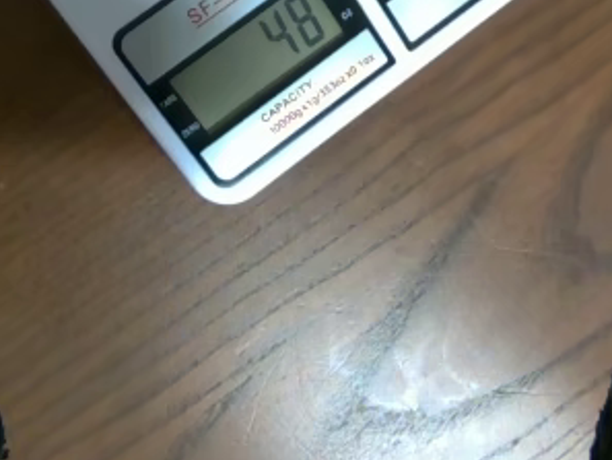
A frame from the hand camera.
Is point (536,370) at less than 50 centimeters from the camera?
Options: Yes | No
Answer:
Yes
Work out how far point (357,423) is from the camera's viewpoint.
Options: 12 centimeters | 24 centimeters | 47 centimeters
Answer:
24 centimeters
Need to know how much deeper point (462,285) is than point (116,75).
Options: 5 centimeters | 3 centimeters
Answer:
5 centimeters
